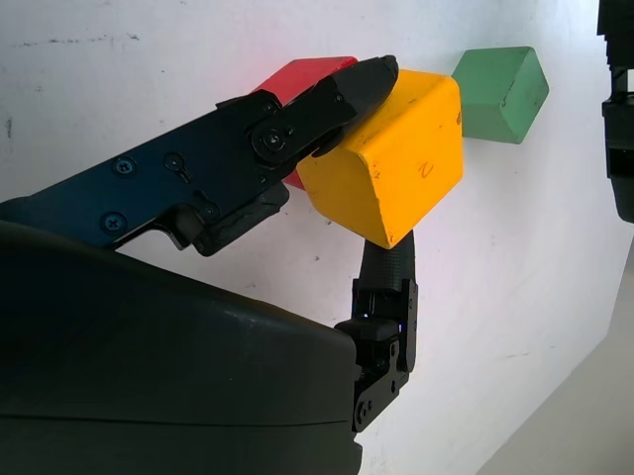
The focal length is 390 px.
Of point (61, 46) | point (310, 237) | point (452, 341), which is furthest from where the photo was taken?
point (452, 341)

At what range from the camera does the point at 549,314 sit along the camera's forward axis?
0.561 metres

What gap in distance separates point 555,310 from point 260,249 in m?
0.516

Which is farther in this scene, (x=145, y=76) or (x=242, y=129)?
(x=145, y=76)

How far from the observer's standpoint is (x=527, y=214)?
41.9 cm

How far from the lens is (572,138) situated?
425mm

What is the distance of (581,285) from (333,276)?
517 mm

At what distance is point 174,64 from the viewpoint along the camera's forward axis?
0.561 feet

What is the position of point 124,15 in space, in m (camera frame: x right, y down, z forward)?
(-0.080, -0.090, 0.154)

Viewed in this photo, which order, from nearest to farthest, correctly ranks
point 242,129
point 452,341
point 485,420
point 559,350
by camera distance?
point 242,129 < point 452,341 < point 485,420 < point 559,350

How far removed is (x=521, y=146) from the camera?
0.368 m

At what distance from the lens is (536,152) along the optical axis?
0.388 m

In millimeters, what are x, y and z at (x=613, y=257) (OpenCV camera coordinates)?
(494, 33, 660)

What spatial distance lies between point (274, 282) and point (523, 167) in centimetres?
28.3

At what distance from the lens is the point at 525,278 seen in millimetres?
471

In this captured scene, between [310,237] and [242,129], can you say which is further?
[310,237]

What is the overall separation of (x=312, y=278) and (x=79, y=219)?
0.203 m

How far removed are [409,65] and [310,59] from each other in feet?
0.301

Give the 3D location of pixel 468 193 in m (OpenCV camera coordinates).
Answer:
(0.125, -0.040, 0.340)

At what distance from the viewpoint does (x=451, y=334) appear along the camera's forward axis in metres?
0.408

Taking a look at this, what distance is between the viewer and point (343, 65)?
165 mm

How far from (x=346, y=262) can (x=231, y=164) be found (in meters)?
0.201

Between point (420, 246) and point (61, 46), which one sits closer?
point (61, 46)
